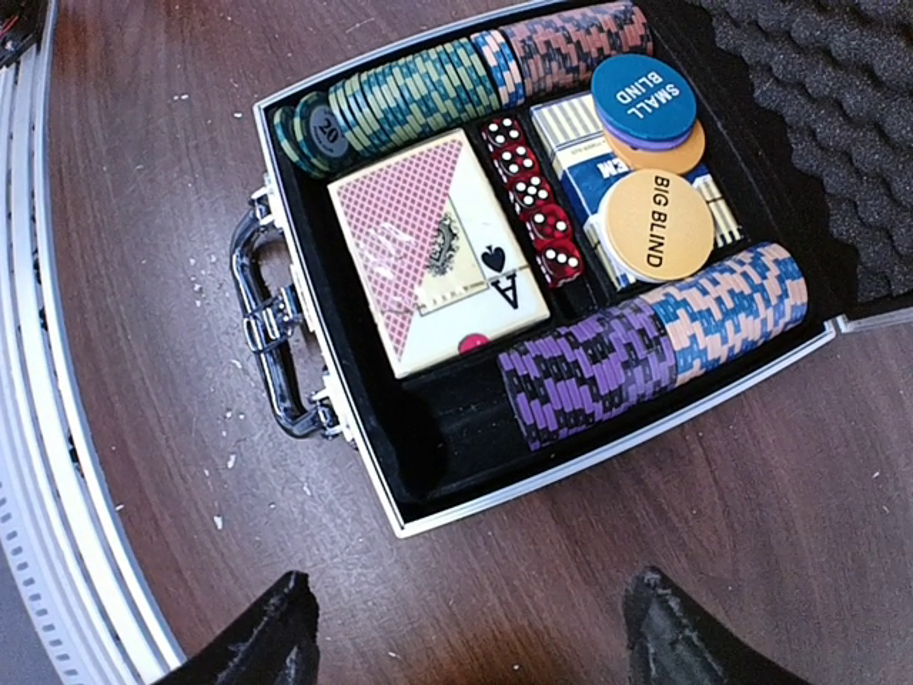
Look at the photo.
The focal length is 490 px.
<question>Would the red-backed card deck make it through a 26 millimeters-wide passage? Write 1 for yes and 0 for no.</question>
<answer>0</answer>
<question>how far between the blue disc at (642,96) and the red-backed card deck at (448,281)</question>
<answer>118 millimeters.</answer>
<question>What distance separates the blue disc from the camera?</question>
<answer>182 millimeters.</answer>
